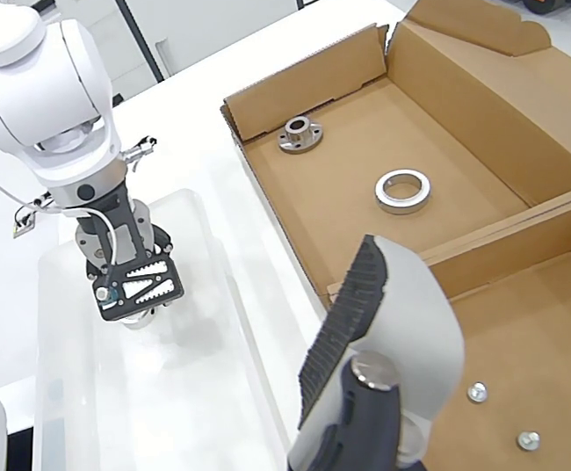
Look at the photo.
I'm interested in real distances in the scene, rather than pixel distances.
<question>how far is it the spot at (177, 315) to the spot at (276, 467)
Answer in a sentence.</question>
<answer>The real-world distance between the spot at (177, 315) and the spot at (276, 467) is approximately 7.3 inches.</answer>
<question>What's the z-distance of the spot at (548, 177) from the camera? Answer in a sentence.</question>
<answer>The spot at (548, 177) lies at roughly 17.0 inches from the camera.</answer>
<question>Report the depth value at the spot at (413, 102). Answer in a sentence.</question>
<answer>The range from the camera to the spot at (413, 102) is 22.5 inches.</answer>
